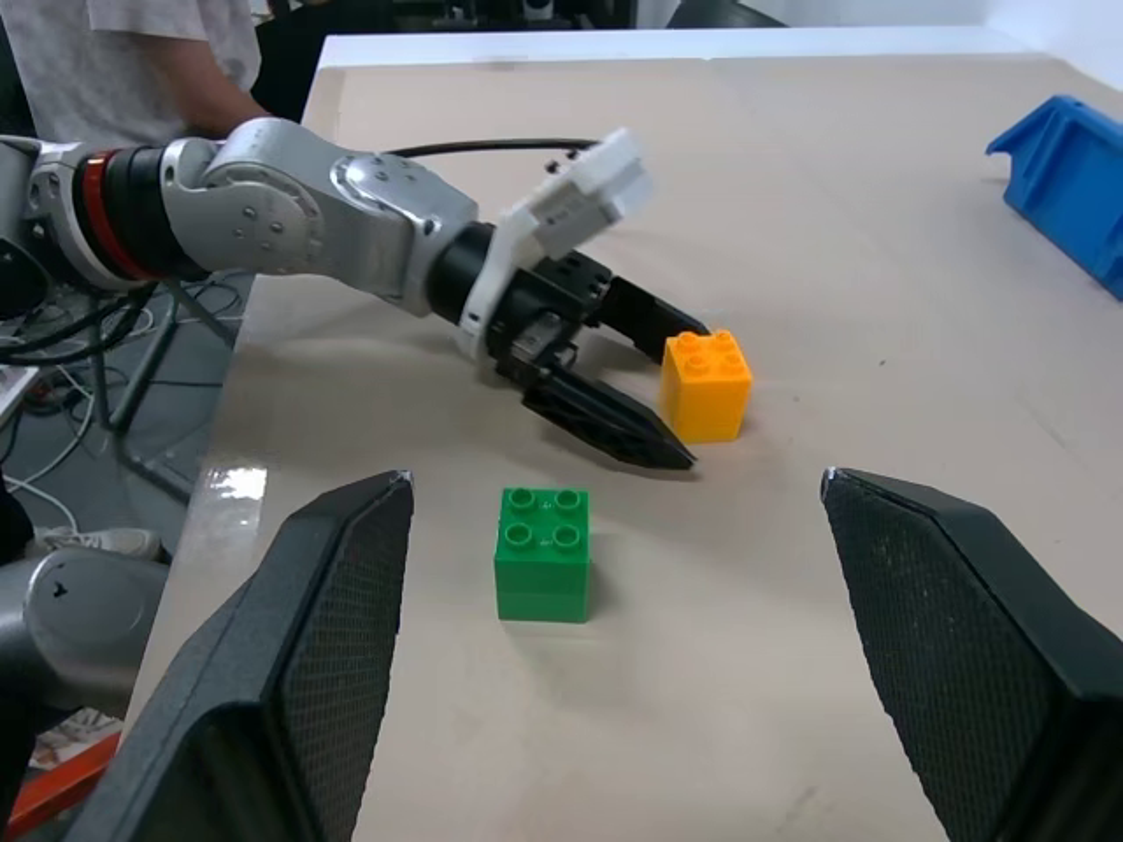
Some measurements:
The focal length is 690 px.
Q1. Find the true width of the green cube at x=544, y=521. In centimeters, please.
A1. Probably around 2.8 centimeters.

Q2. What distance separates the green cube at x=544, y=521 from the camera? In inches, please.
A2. It's about 8.4 inches away.

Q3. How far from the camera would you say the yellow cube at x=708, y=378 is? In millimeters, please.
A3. Looks like 276 millimeters.

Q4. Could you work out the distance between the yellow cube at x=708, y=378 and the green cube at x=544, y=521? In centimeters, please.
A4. About 10.2 centimeters, straight-line.

